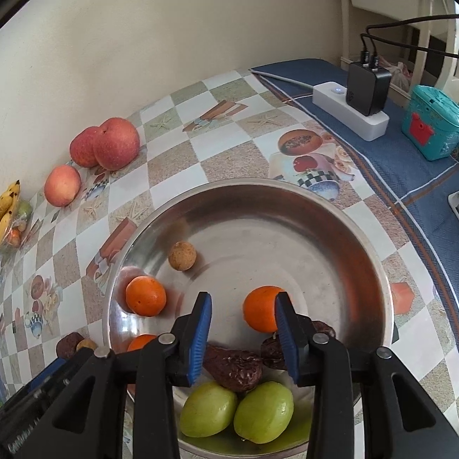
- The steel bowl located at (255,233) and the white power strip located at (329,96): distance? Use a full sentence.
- Taking depth into account, the steel bowl located at (255,233) and the white power strip located at (329,96) are 22.1 centimetres apart.
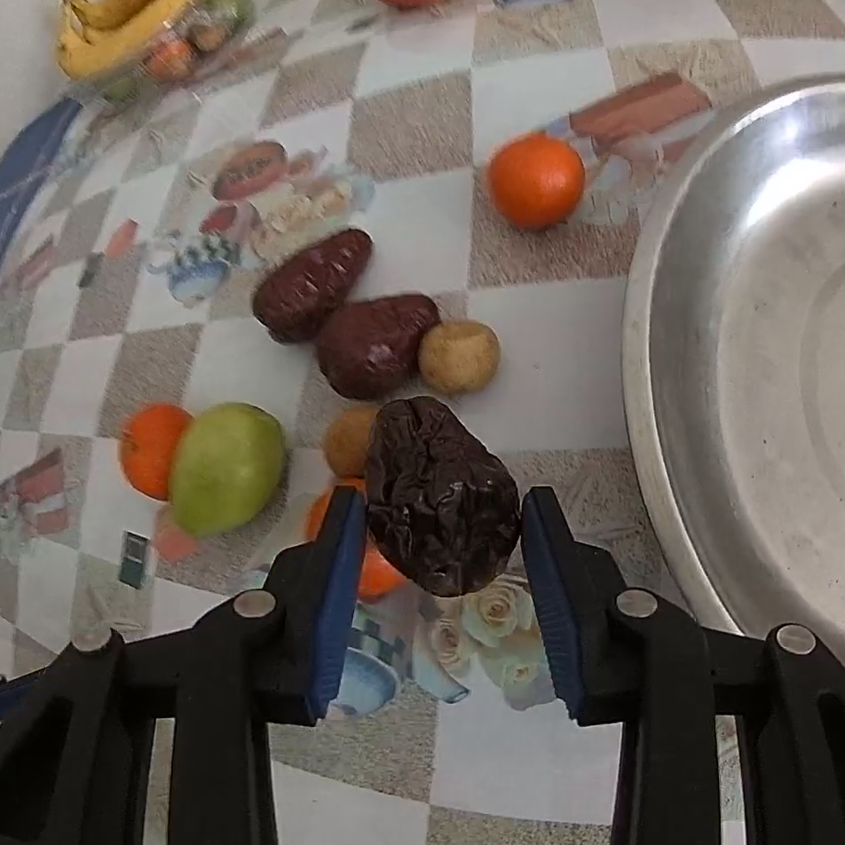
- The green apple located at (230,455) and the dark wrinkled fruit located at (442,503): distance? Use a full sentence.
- Taking depth into account, the green apple located at (230,455) and the dark wrinkled fruit located at (442,503) are 8.8 centimetres apart.
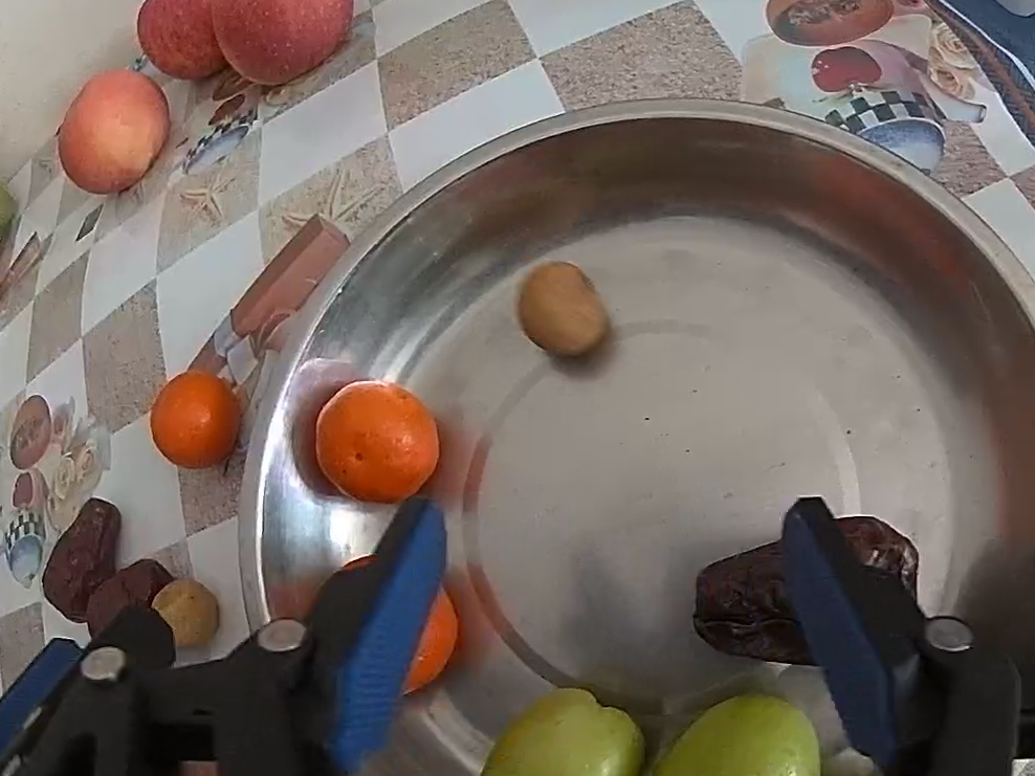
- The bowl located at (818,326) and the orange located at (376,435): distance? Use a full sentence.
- Taking depth into account, the bowl located at (818,326) and the orange located at (376,435) are 12.8 centimetres apart.
